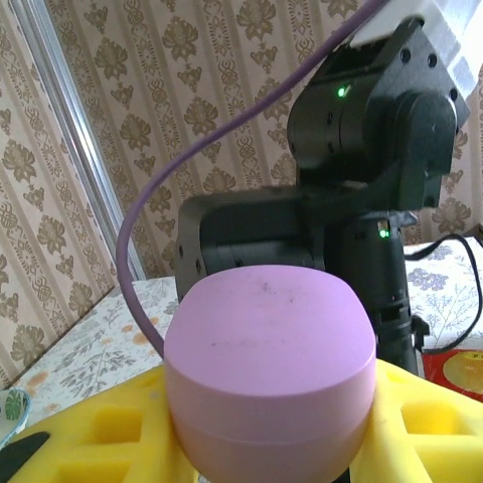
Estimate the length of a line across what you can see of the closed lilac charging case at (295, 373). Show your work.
True span: about 3.5 cm
Edges: (166, 373), (374, 373)
Span in the image = 374 - 166 = 208 px
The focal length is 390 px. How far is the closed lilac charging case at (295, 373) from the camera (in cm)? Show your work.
Distance from the camera = focal length * true span / span in the image = 390 * 3.5 / 208 = 6.6 cm
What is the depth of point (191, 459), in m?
0.066
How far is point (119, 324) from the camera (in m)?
0.668
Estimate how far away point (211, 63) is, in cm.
69.8
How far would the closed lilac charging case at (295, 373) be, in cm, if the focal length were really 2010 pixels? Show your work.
Distance from the camera = focal length * true span / span in the image = 2010 * 3.5 / 208 = 33.8 cm
